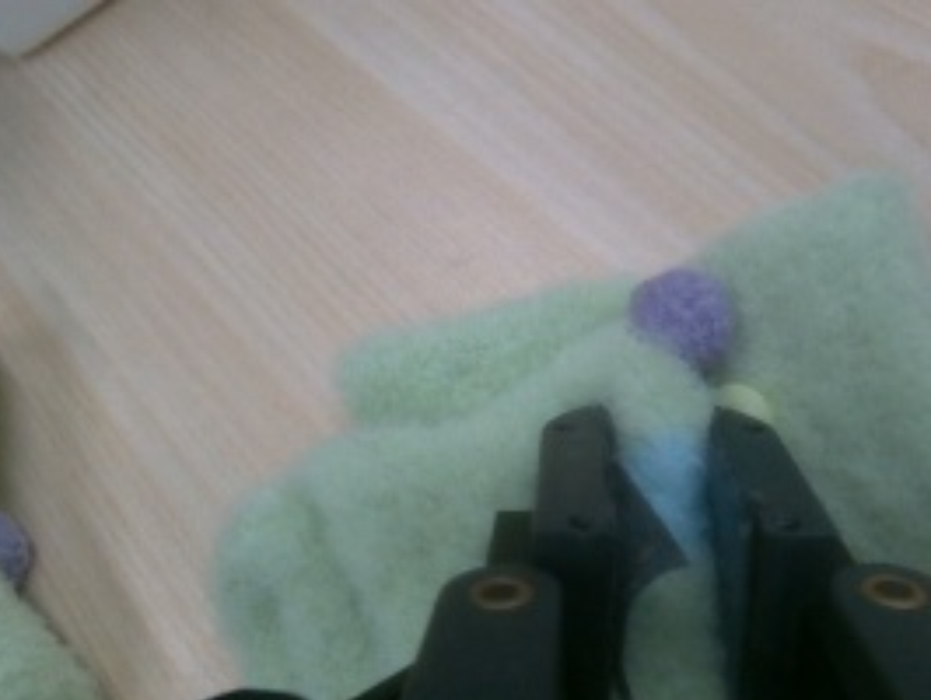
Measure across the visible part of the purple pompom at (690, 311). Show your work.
True span ≈ 1.1 cm
Edge pixels: (667, 347), (713, 277)
Span in pixels = √((713 - 667)² + (347 - 277)²) = 84 px
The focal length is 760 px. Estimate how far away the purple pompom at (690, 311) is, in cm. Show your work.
Depth = focal length × true span / span in pixels = 760 × 1.1 / 84 = 10.0 cm
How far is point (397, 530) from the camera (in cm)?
9.4
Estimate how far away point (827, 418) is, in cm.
9.6
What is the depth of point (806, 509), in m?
0.075
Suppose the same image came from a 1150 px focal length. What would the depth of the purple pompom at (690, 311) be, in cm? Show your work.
Depth = focal length × true span / span in pixels = 1150 × 1.1 / 84 = 15.1 cm
